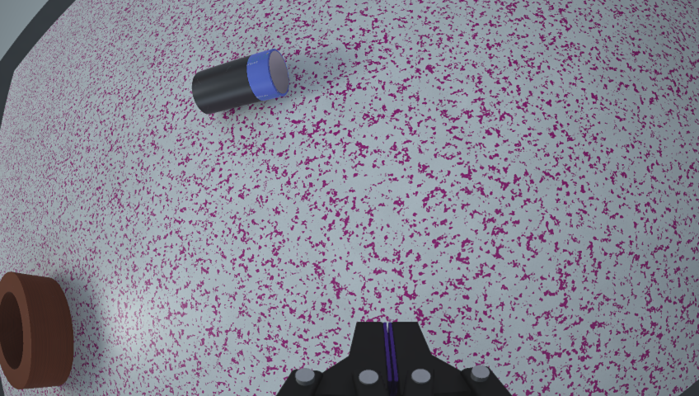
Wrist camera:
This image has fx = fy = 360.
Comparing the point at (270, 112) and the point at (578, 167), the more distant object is the point at (270, 112).
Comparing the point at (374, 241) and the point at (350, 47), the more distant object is the point at (350, 47).
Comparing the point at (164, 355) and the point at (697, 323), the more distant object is the point at (164, 355).
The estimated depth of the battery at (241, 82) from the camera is 21 centimetres.
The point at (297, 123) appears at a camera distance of 23 centimetres.
